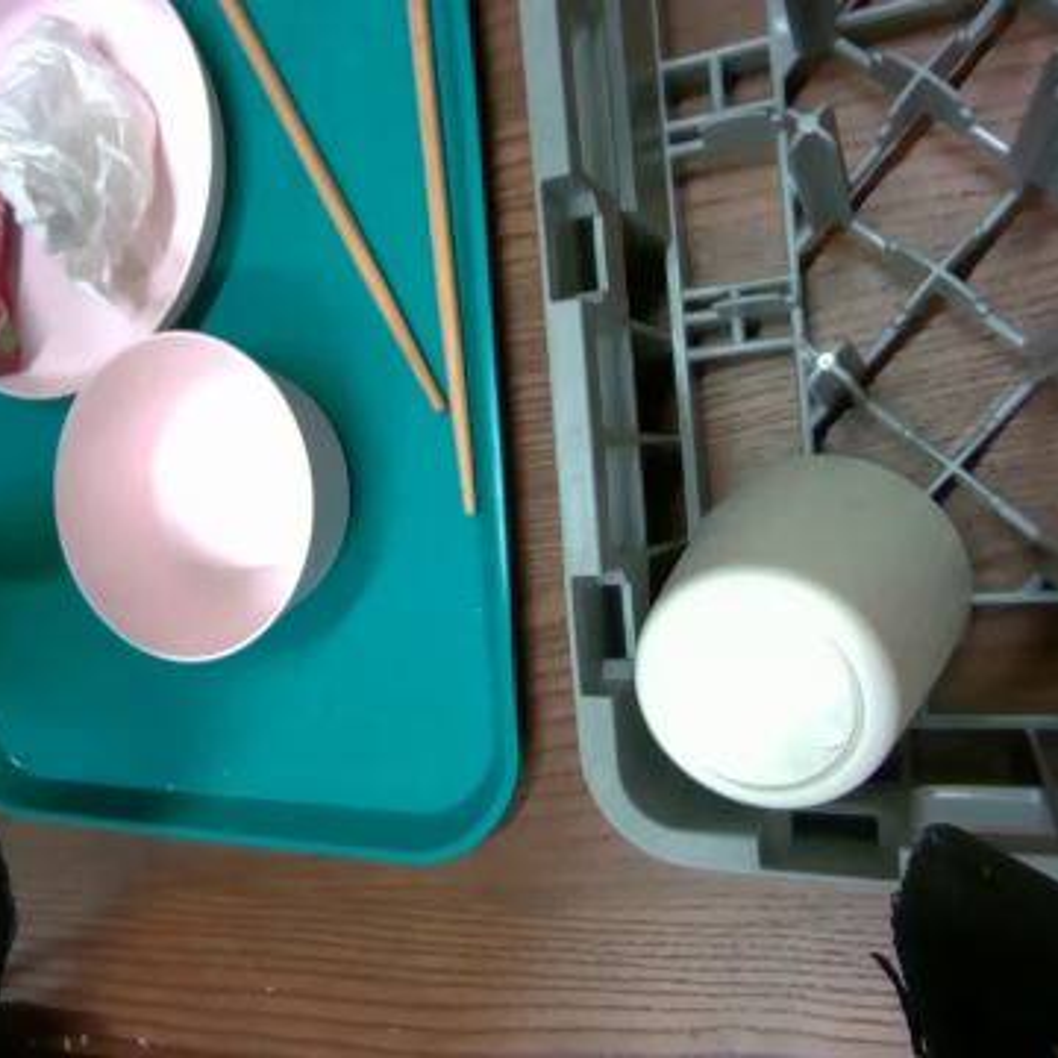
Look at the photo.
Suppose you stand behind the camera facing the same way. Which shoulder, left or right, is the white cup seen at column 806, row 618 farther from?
left
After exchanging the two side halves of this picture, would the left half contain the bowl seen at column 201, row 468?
no
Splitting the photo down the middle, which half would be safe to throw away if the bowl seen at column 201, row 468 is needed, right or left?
right
